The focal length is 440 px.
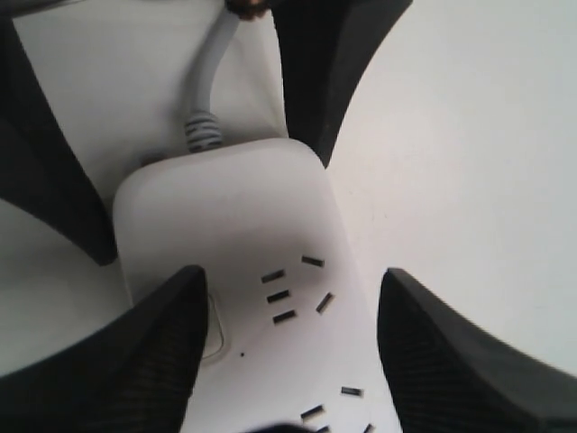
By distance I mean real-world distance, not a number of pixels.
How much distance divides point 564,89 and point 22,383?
260 millimetres

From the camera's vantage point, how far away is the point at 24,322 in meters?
0.138

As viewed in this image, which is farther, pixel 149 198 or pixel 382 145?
pixel 382 145

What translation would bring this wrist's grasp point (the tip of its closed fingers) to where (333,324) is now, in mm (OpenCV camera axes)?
(13, 7, 21)

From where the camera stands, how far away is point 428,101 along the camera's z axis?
0.202 m

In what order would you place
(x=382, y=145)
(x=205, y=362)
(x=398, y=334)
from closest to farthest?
(x=398, y=334) < (x=205, y=362) < (x=382, y=145)

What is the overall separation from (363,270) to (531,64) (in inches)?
5.57

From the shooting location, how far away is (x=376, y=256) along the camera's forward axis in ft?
0.594

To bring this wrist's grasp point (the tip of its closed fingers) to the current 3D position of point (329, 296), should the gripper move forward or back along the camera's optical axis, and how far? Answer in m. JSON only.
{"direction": "forward", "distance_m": 0.022}

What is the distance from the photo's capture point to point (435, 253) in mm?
191

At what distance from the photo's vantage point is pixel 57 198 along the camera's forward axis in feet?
0.357

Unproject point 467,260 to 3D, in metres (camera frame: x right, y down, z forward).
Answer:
(0.079, 0.028, 0.196)

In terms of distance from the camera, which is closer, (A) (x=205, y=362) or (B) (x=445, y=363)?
(B) (x=445, y=363)

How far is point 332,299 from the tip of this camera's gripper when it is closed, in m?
0.025

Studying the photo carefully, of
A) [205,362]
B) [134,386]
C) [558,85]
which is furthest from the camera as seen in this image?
[558,85]

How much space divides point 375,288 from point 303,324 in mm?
51

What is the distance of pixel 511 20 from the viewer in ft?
0.742

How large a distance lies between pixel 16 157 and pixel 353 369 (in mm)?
111

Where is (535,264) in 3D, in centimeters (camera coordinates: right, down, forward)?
(11.5, 3.2, 20.8)

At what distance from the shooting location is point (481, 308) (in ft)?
0.638

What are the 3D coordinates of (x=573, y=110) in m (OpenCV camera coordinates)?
(0.147, -0.044, 0.231)

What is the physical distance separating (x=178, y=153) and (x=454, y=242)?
12.3 cm

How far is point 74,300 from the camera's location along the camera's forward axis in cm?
14.4

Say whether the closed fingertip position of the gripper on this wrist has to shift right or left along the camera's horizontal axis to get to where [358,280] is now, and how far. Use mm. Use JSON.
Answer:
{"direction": "right", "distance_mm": 22}

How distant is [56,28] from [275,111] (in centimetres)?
8.1

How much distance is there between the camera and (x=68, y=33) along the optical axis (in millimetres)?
154
